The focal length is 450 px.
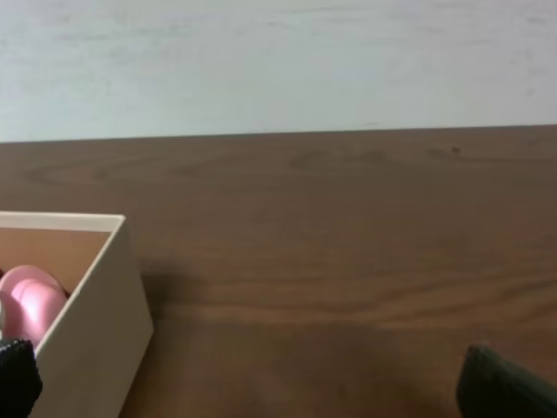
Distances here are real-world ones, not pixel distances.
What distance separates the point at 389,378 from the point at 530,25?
1.534ft

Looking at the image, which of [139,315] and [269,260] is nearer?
[139,315]

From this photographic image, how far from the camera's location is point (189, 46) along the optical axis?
55.4 cm

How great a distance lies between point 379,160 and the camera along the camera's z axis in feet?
1.750

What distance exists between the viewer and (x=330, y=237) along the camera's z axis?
0.409 metres

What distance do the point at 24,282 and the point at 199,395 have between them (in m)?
0.130

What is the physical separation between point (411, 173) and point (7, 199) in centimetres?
45.6

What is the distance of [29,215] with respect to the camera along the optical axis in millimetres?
264

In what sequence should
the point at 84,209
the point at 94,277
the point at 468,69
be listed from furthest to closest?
the point at 468,69 → the point at 84,209 → the point at 94,277

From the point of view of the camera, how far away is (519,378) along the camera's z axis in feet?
0.271

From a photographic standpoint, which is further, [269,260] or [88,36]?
[88,36]

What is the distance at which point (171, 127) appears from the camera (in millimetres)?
613

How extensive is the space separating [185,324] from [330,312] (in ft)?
0.351

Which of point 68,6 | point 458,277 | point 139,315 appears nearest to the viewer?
point 139,315

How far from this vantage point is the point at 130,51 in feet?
1.825

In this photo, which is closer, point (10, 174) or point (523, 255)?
point (523, 255)

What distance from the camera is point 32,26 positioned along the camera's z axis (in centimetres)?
53.9

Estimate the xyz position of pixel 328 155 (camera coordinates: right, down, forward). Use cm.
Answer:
(6.0, -6.5, 55.2)

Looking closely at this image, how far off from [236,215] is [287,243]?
0.223 feet

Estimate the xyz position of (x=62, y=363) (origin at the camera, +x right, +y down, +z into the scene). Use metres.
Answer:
(-0.098, 0.070, 0.194)

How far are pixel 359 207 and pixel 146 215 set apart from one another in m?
0.214

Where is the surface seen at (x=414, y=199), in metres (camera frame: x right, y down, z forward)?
(0.135, -0.010, 0.460)

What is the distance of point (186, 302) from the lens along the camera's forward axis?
343mm
